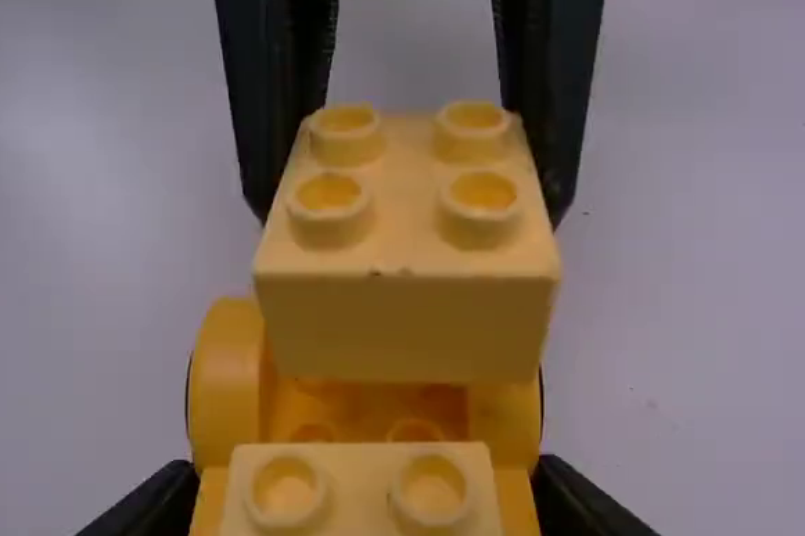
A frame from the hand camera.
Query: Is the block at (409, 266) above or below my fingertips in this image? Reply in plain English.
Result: In the image, the block at (409, 266) is above the fingertips.
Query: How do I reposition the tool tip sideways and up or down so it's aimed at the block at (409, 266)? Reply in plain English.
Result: 0.2 inches to the right and 1.9 inches up, then it's aligned.
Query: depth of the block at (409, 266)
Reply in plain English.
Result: Close to 2.3 inches.
